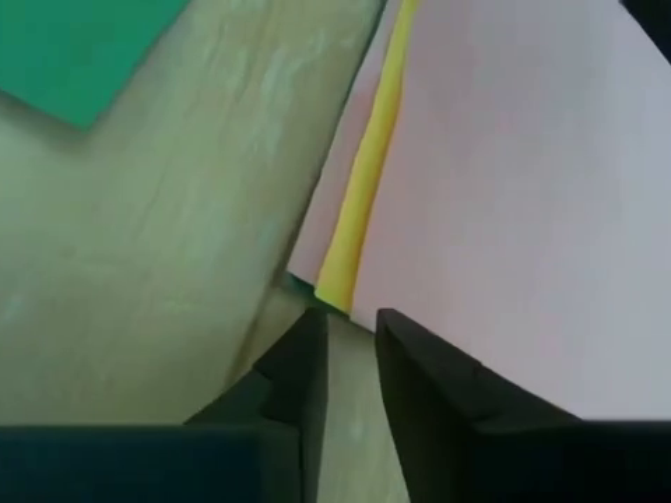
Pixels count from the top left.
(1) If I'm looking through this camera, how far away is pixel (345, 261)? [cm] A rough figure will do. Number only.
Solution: 13
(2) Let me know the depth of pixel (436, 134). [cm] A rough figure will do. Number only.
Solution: 16
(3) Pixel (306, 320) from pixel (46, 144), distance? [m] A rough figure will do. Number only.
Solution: 0.06
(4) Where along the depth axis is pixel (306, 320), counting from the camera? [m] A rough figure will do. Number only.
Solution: 0.10
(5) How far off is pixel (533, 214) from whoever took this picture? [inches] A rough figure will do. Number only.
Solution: 7
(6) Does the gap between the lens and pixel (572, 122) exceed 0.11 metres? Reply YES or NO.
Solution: YES
